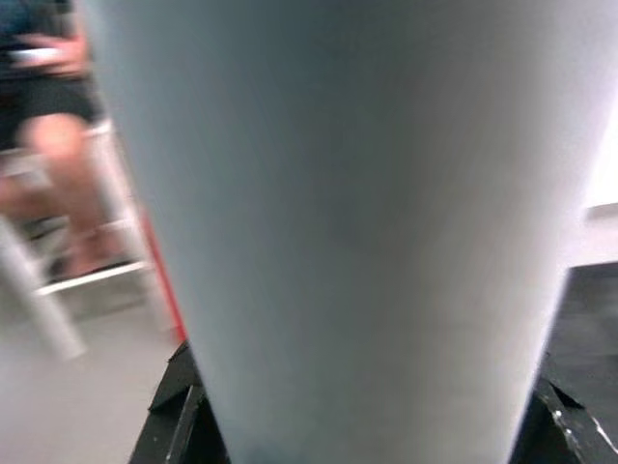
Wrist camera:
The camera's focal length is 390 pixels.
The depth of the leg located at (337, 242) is 0.046 m.
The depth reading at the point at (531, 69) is 0.039 m.
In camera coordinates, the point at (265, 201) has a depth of 0.045 m.
